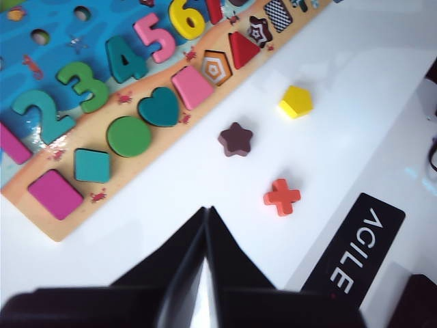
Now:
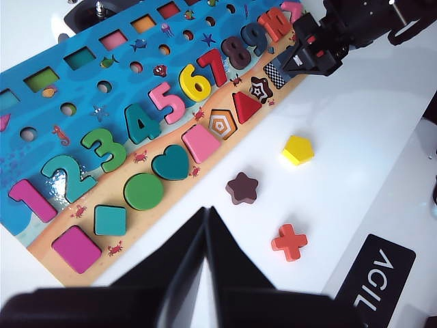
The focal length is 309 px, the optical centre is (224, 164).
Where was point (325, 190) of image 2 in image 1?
[321, 145]
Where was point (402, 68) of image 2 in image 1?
[410, 21]
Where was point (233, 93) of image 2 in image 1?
[230, 34]
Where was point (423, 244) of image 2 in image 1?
[414, 205]
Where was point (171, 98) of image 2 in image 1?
[160, 33]
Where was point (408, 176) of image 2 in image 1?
[405, 136]
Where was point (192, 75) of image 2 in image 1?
[183, 7]
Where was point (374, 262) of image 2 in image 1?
[364, 220]
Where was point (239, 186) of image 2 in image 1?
[232, 137]
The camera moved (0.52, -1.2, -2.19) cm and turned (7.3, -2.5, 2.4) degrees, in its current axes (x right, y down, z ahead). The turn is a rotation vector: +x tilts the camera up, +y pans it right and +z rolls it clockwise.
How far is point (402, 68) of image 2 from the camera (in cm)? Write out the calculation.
In image 1: (410, 21)
Lens distortion: small
Without the rotation = (410, 21) rotated by (-7.3, 2.5, -2.4) degrees = (414, 56)
Parallax in x = 414 - 402 = 12 px
Pixels from centre = 414 - 224 = 190 px
Depth = (focal length * move right - pixels from centre * move ahead) / parallax = (309 * 0.52 - 190 * (-2.19)) / 12 = (160.68 - (-416.1)) / 12 = 576.78 / 12 = 48.1 cm
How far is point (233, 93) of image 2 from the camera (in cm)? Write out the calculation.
In image 1: (230, 34)
Lens distortion: small
Without the rotation = (230, 34) rotated by (-7.3, 2.5, -2.4) degrees = (239, 78)
Parallax in y = 78 - 93 = -15 px
Pixels from centre = 78 - 164 = -86 px
Depth = (focal length * move down - pixels from centre * move ahead) / parallax = (309 * (-1.2) - (-86) * (-2.19)) / (-15) = (-370.8 - 188.34) / (-15) = -559.14 / (-15) = 37.3 cm
